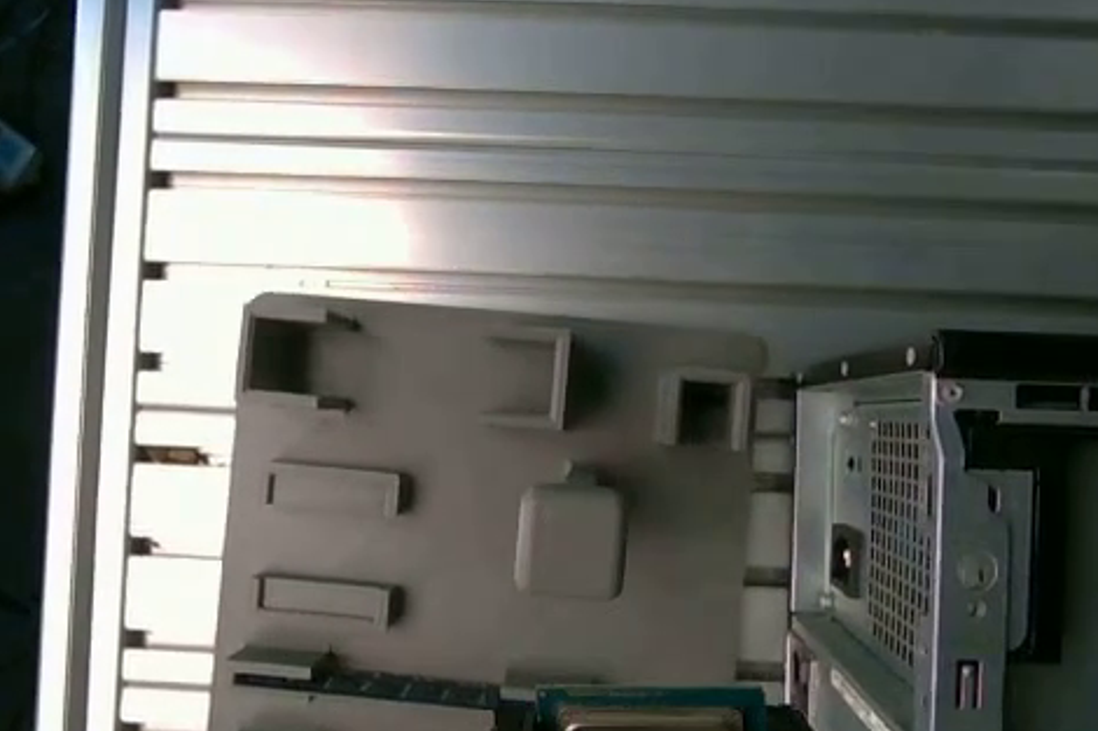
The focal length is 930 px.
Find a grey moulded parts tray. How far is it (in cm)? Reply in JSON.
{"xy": [484, 503], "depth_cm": 38.6}
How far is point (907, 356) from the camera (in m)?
0.240
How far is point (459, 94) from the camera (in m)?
0.399
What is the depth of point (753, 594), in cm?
38.9
